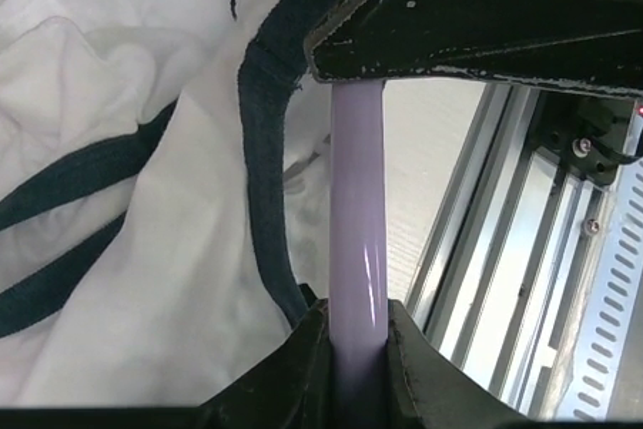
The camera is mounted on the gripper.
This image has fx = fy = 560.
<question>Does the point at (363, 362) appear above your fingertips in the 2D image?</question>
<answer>no</answer>
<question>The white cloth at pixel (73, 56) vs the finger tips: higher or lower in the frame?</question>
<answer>higher</answer>
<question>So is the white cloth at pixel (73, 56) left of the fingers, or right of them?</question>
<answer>left</answer>
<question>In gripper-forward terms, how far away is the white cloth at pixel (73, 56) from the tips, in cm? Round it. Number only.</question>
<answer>10</answer>
